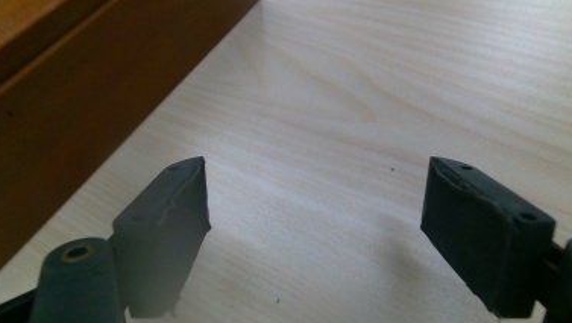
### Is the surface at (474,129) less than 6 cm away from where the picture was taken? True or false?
False.

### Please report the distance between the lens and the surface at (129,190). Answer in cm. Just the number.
13.5

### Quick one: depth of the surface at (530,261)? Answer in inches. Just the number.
2.5

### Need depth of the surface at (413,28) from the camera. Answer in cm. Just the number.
17.2

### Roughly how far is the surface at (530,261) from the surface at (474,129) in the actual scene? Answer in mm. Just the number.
89

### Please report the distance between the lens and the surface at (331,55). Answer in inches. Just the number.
6.5

